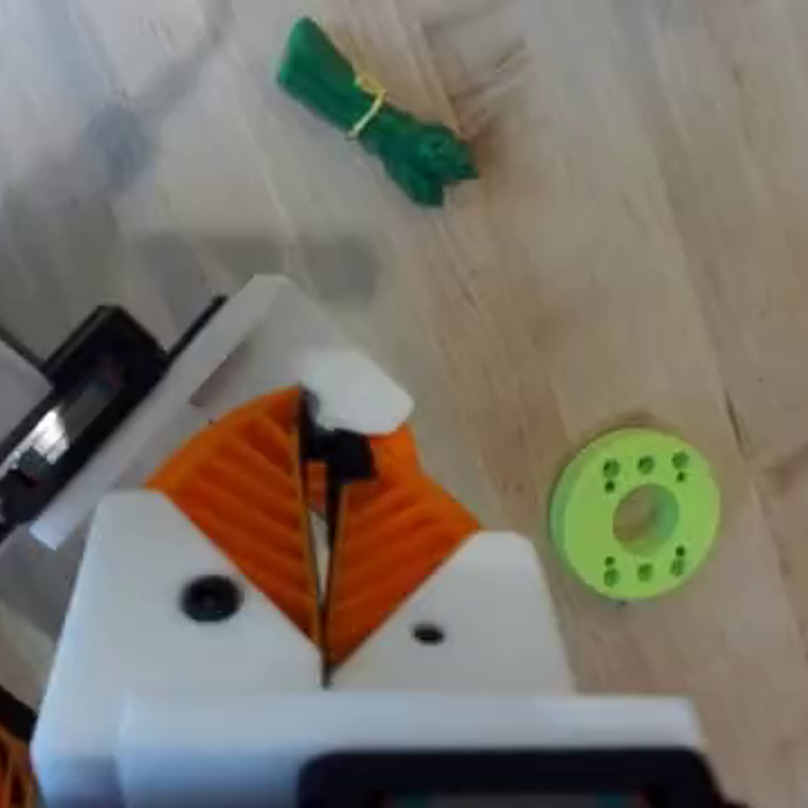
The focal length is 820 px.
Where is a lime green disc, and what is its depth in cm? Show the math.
Location: (640, 467)
Endpoints: (576, 574), (696, 453)
Apparent span = √((696 − 576)² + (574 − 453)²) = 170 px
Actual span ≈ 8.7 cm
Depth = focal length × actual span / apparent span = 820 × 8.7 / 170 = 42.0 cm
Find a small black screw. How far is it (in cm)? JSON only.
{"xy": [212, 598], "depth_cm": 13.9}
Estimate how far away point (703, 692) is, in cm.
46.6
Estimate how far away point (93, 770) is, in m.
0.10
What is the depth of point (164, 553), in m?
0.15
